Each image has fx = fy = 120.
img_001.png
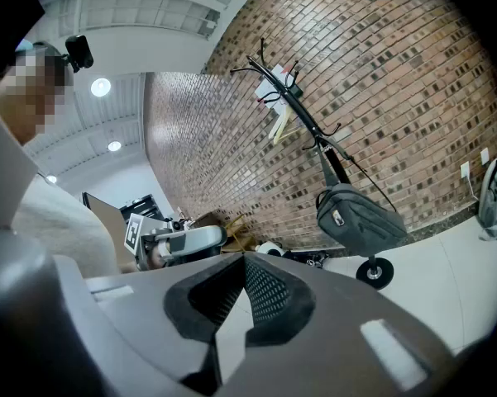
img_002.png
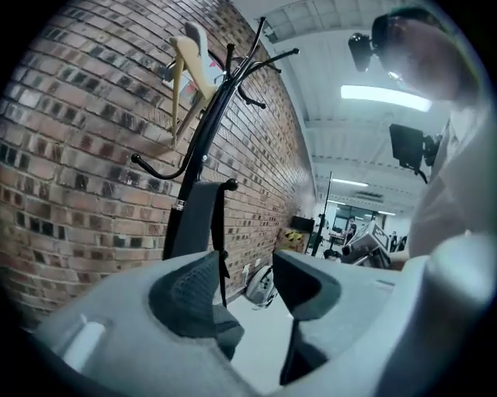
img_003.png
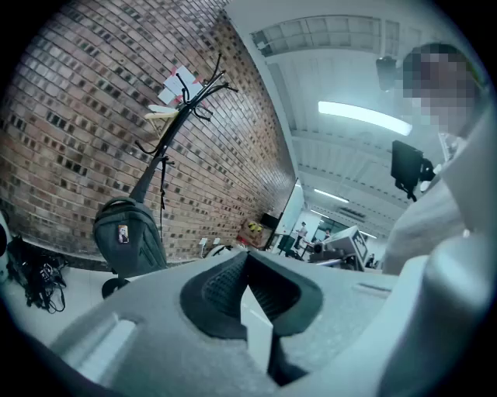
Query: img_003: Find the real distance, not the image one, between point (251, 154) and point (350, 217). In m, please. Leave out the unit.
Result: 4.85
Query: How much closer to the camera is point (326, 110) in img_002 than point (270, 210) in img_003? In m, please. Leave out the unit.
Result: 1.14
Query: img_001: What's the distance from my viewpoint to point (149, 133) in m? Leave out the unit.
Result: 3.21
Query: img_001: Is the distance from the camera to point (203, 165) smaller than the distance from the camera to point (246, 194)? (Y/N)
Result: N.
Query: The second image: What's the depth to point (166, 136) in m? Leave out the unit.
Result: 0.37
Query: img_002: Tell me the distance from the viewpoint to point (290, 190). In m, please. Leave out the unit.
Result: 1.77
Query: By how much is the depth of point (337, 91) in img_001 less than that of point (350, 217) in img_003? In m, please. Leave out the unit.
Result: 3.29
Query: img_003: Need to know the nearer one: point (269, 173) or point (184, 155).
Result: point (184, 155)
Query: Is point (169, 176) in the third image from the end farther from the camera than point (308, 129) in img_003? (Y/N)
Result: Y.
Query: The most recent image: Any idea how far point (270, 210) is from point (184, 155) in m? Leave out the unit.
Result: 2.24
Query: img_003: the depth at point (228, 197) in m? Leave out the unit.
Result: 1.43
